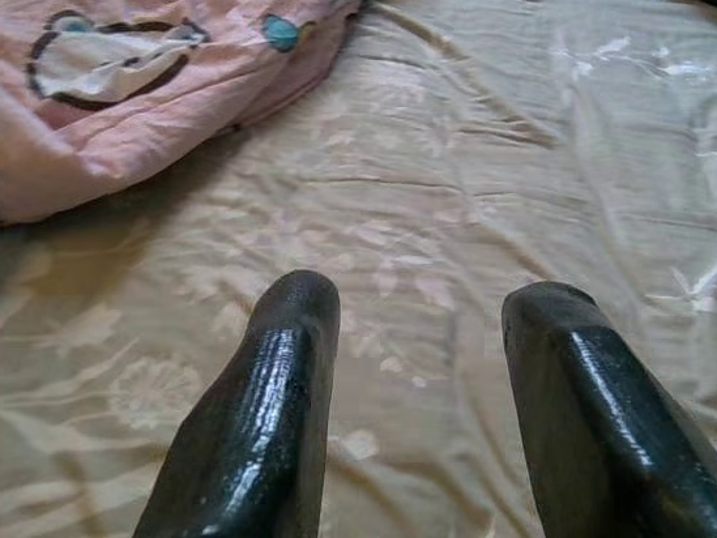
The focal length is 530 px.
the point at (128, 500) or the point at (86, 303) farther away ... the point at (86, 303)
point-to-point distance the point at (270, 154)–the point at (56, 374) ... 27 cm
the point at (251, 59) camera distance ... 52 cm
